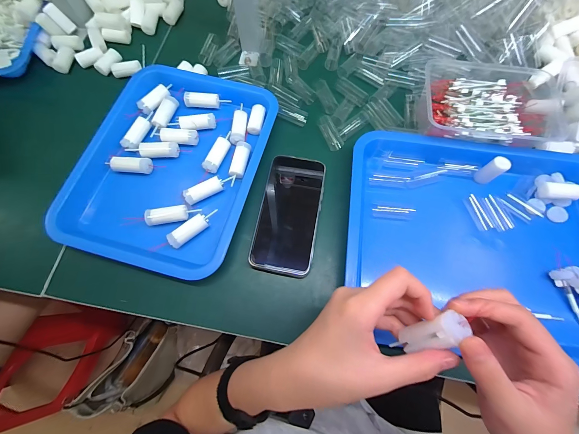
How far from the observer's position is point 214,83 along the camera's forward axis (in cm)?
39.5

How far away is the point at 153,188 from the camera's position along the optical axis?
361 mm

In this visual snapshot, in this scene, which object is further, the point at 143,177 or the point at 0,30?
the point at 0,30

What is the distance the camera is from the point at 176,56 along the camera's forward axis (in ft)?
1.486

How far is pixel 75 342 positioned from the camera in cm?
79.2

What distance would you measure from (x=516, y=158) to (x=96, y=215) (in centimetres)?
56.5

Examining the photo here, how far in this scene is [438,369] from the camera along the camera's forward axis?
0.179 meters

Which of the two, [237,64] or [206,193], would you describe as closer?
[206,193]

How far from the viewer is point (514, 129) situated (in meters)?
0.340

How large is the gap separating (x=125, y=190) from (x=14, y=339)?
530 mm

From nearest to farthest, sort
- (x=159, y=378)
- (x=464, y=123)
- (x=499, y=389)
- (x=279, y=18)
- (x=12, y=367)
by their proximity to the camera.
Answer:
(x=499, y=389) → (x=464, y=123) → (x=279, y=18) → (x=12, y=367) → (x=159, y=378)

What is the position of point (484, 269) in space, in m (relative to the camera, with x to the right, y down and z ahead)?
(0.255, 0.069, 0.338)

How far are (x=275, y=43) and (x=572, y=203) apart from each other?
0.488m

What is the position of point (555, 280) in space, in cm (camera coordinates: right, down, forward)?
(32.1, 7.6, 31.2)

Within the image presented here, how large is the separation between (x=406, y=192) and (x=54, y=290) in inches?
18.25

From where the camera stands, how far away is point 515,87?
403mm

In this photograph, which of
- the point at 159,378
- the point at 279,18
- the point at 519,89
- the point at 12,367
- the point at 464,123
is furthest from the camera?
the point at 159,378

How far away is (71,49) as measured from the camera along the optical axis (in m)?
0.431

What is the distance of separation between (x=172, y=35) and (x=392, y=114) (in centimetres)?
40.5

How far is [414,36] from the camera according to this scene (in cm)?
40.6

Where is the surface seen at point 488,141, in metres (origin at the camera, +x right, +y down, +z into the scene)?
(0.268, -0.101, 0.350)

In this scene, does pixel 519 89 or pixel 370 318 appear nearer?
pixel 370 318

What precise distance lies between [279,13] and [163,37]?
0.208 meters
